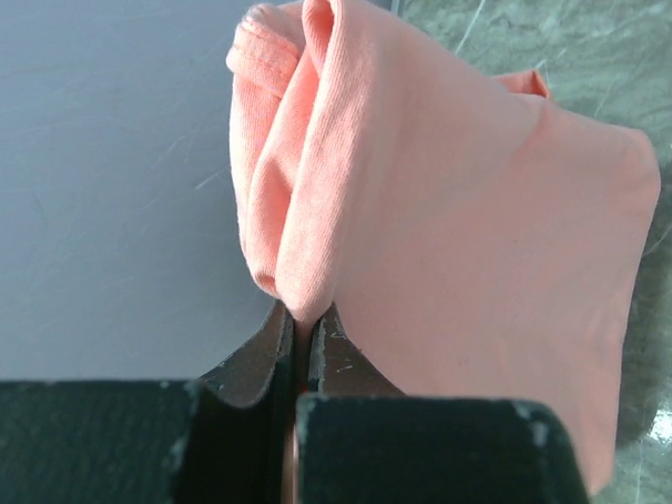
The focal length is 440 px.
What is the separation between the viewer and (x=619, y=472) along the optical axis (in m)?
0.30

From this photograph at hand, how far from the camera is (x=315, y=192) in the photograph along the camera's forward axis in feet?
0.38

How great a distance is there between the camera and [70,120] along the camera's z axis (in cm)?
31.4

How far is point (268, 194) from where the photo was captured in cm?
12.2

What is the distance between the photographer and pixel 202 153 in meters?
0.39

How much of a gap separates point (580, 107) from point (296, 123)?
294 millimetres

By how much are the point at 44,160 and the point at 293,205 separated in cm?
28.1

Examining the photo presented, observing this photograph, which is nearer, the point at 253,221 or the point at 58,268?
the point at 253,221

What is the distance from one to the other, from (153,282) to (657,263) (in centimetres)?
38.9

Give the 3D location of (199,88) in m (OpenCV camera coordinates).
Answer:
(-0.119, -0.142, 0.374)

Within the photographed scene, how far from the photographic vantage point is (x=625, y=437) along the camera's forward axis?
30.1 cm

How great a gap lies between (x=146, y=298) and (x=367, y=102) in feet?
1.08

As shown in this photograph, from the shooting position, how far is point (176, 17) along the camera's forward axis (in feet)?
1.15

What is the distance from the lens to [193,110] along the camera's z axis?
1.231 feet

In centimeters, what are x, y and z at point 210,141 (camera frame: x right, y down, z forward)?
(-11.4, -10.0, 39.1)

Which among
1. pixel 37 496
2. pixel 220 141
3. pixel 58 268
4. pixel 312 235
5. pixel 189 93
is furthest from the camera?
pixel 220 141

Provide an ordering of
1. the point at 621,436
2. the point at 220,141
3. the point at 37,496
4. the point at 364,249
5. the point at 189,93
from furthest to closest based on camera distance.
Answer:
the point at 220,141 → the point at 189,93 → the point at 621,436 → the point at 364,249 → the point at 37,496

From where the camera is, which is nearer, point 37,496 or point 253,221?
point 37,496

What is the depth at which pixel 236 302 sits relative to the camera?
1.471ft

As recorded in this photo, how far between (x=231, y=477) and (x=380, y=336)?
0.11 m

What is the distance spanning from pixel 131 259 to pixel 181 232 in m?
0.05

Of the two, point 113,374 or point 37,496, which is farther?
point 113,374

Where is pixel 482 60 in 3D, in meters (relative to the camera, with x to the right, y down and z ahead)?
(0.131, -0.170, 0.387)
